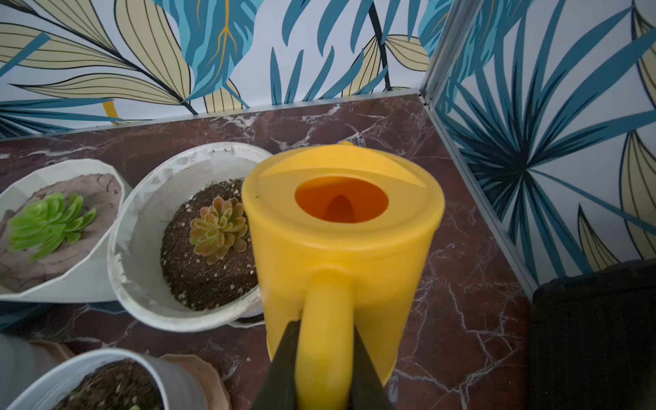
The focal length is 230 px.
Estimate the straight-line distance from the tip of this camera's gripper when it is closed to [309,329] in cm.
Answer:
3.5

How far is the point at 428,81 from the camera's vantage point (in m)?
0.516

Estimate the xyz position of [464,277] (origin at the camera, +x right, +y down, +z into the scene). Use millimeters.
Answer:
(199, 100, 323)

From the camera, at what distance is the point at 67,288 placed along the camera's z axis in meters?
0.207

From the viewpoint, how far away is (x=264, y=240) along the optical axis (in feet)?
0.277

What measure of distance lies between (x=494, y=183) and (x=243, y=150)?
43.3 centimetres

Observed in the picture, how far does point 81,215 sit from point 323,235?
0.307 m

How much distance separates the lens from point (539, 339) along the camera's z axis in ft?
0.856

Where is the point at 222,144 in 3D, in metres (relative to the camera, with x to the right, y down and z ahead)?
(-0.105, -0.057, 0.242)

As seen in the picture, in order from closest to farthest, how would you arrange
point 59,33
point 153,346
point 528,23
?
point 153,346 < point 528,23 < point 59,33

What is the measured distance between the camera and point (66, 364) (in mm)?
174

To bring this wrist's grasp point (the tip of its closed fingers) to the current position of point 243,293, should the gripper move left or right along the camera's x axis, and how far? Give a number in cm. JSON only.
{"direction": "left", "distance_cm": 7.5}

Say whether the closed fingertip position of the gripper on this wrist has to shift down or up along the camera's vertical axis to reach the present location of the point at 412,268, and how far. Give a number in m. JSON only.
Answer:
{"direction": "up", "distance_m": 0.026}

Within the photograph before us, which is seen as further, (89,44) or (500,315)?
(89,44)

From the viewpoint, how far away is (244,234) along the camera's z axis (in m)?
0.229

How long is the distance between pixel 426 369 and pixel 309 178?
0.284 m

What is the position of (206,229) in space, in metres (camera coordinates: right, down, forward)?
(-0.114, 0.026, 0.227)

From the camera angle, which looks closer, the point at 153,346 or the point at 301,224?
the point at 301,224

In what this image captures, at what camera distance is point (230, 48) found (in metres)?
0.410

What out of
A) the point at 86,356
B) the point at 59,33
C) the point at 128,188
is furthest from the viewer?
the point at 59,33

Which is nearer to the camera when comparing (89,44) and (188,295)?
(188,295)

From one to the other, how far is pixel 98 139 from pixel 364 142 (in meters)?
0.508

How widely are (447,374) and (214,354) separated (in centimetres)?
27.9

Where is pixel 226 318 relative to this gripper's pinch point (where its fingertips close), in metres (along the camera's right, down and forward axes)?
(-0.071, 0.029, 0.073)

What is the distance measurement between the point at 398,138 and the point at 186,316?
1.366ft

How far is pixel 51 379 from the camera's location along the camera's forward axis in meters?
0.174

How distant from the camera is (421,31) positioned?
1.467 ft
